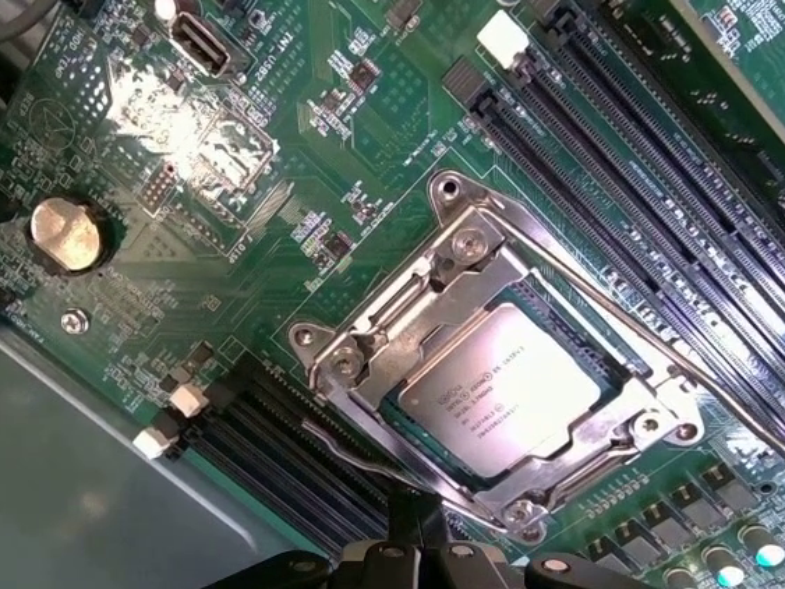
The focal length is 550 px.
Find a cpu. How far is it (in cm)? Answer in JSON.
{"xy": [508, 397], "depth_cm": 14.7}
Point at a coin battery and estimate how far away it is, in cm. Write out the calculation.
Location: (67, 233)
Edges: (38, 205), (99, 259)
Size in the image = sqrt((99 - 38)^2 + (259 - 205)^2) = 81 px
True size: about 2.1 cm
Depth = focal length * true size / size in the image = 550 * 2.1 / 81 = 14.3 cm
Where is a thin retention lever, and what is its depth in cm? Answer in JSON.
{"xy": [360, 462], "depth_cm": 16.9}
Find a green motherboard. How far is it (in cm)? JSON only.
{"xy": [346, 182], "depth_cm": 13.8}
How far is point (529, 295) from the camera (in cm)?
13.9
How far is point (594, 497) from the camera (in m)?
0.17
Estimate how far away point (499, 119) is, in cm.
12.3
